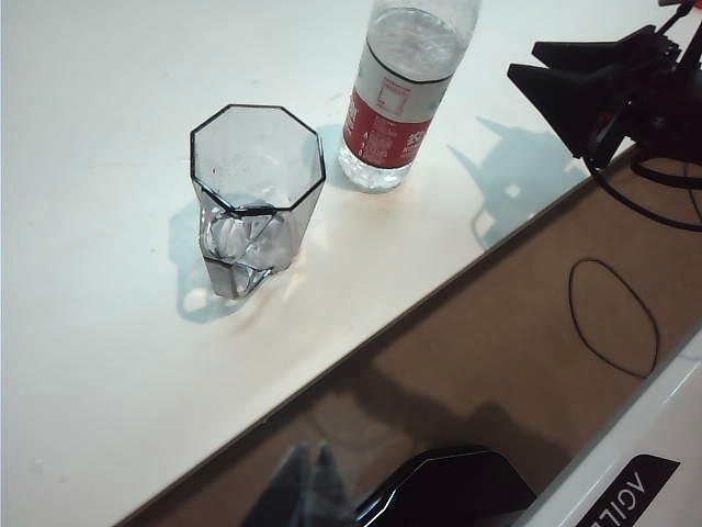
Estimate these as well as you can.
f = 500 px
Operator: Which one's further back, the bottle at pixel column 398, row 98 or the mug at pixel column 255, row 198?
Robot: The farther one is the mug.
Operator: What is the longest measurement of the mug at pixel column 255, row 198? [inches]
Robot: About 4.5in.
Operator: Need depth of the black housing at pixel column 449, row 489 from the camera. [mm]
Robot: I'd estimate 811mm.
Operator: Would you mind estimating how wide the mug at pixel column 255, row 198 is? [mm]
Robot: Close to 70mm.
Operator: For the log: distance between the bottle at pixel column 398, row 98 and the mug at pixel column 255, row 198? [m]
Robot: It comes to 0.142m.
